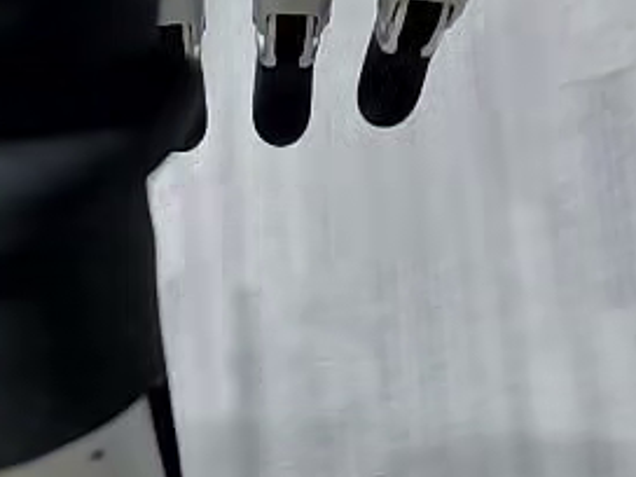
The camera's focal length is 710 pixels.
Q1. Work out whether pixel column 157, row 382 or pixel column 396, row 101 is the more distant one.
A1. Pixel column 396, row 101.

Q2. Work out whether pixel column 183, row 108 or pixel column 281, row 54 is the more distant one.
A2. Pixel column 281, row 54.

Q3. How far off is pixel column 396, row 101 from pixel column 97, row 129? Roughly is fine. Don't use digits.
A3. Five inches.

Q4. Checking: how far is pixel column 118, row 321 from my camera right now? Roughly is fine. Don't use digits.
A4. Two inches.

Q5. I want to know how far pixel column 97, row 129 is from the camera. Roughly is fine. Don't use digits.
A5. Two inches.

Q6. Pixel column 281, row 54 from pixel column 183, row 108, distance? Roughly is fine. Don't use digits.
A6. Four inches.

